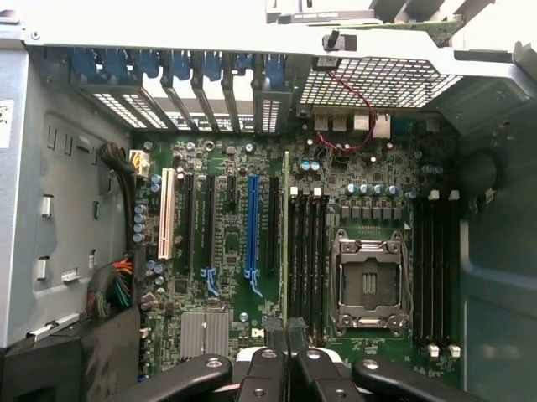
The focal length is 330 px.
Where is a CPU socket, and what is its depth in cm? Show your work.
Position in the image: (367, 276)
Edge pixels: (369, 240), (369, 327)
Apparent size = 327 − 240 = 87 px
True size ≈ 8.3 cm
Distance = focal length × true size / apparent size = 330 × 8.3 / 87 = 31.5 cm
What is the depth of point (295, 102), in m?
0.294
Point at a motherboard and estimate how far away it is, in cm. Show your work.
Position in the image: (260, 228)
Edge pixels: (146, 252), (456, 249)
Apparent size = √((456 − 146)² + (252 − 249)²) = 310 px
True size ≈ 30.4 cm
Distance = focal length × true size / apparent size = 330 × 30.4 / 310 = 32.4 cm
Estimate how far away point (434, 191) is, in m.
0.312
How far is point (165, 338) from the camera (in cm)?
31.5
